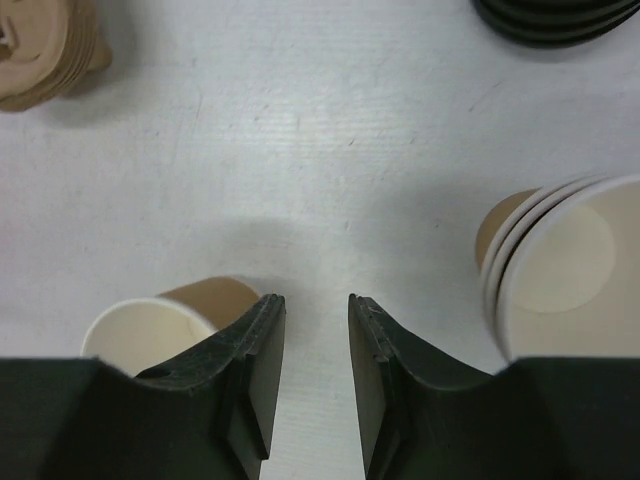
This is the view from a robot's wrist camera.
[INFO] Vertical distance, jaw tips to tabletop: 106 mm
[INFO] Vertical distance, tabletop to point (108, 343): 76 mm
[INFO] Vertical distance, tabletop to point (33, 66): 63 mm
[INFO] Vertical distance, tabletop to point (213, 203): 0 mm
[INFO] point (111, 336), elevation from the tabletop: 76 mm
